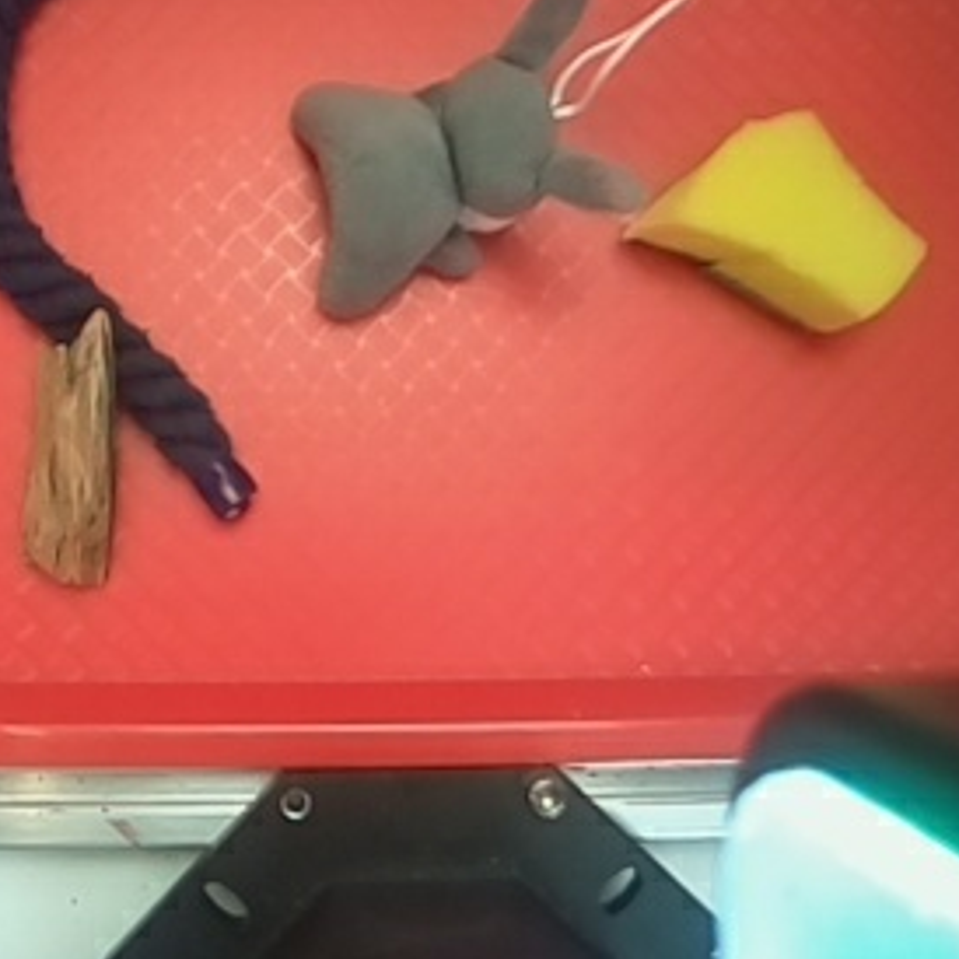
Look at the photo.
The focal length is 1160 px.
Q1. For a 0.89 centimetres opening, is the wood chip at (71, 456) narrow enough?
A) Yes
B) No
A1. B)

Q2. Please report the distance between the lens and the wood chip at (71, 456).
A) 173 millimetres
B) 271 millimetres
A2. B)

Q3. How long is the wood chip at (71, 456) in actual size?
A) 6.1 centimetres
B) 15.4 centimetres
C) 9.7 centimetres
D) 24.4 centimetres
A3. A)

